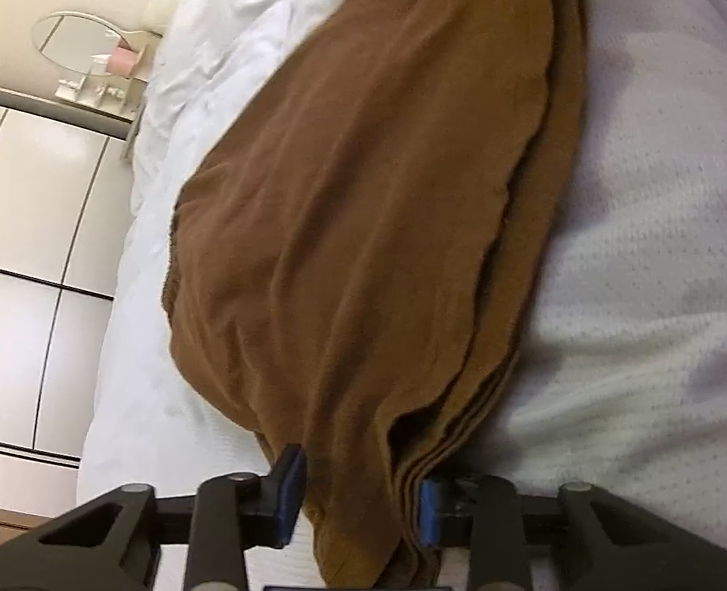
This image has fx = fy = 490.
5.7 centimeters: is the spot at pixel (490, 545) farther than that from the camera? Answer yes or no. yes
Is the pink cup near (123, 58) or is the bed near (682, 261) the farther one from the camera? The pink cup is further.
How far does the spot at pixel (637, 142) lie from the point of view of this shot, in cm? Maybe 10.9 centimeters.
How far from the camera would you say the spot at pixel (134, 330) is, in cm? Roughly 75.1 centimeters from the viewpoint.
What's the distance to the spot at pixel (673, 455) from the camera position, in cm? 8.0 centimeters from the camera.
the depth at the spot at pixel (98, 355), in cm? It's 200.4 centimeters away.
